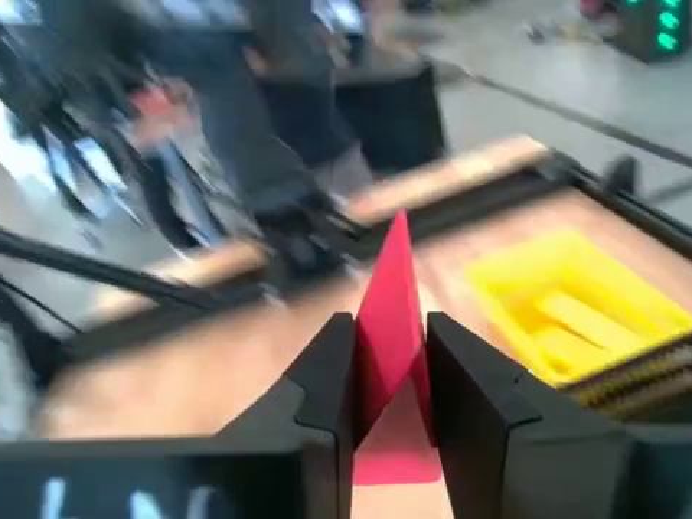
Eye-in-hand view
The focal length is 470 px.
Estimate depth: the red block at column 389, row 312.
~9.2 centimetres

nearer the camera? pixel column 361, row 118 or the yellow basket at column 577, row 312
The yellow basket at column 577, row 312

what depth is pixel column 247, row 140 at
~50.8 centimetres

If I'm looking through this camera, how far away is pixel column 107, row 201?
~325.5 centimetres

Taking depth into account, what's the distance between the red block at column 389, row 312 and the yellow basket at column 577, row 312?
~38.0 centimetres

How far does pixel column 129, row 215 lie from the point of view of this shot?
~313.0 centimetres

